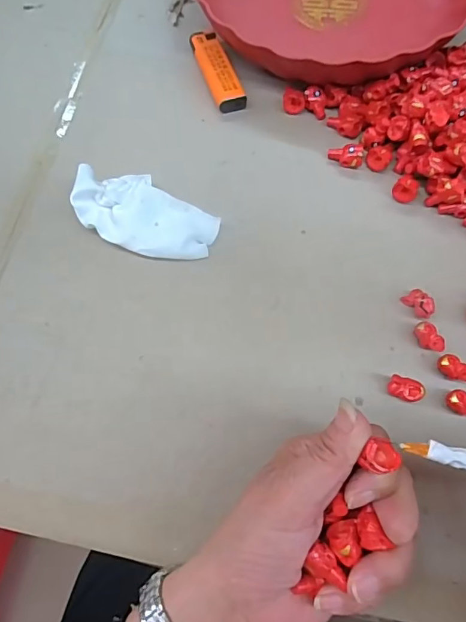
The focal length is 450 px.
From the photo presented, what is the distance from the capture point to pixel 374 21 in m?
0.393

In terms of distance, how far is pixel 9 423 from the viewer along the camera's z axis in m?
0.285

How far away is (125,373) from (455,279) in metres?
0.232

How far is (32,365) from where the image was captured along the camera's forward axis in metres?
0.294

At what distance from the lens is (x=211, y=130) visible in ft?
1.168

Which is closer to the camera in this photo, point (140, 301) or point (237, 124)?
point (140, 301)

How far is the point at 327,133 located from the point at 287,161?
0.140 ft

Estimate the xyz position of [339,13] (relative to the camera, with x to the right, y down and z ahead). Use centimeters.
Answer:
(9.4, -26.2, 40.0)

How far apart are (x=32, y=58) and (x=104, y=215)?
181mm

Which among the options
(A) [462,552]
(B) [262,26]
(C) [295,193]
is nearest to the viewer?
(A) [462,552]

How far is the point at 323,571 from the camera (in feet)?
0.687

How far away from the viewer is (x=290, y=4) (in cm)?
40.3

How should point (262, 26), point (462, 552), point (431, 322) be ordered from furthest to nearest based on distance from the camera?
1. point (262, 26)
2. point (431, 322)
3. point (462, 552)

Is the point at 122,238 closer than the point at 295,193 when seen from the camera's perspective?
Yes

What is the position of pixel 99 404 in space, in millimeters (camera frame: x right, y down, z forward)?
(-84, 59, 286)

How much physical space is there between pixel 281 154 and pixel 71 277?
0.593 feet

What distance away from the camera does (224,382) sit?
29.0 centimetres

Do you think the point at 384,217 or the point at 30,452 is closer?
the point at 30,452

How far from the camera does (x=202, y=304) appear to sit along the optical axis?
0.303 metres

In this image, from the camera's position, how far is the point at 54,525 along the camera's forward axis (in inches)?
10.53

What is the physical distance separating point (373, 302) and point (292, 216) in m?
0.084

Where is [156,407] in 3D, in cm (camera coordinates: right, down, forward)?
(-4.8, 6.1, 28.6)

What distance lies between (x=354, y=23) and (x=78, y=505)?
1.426 feet
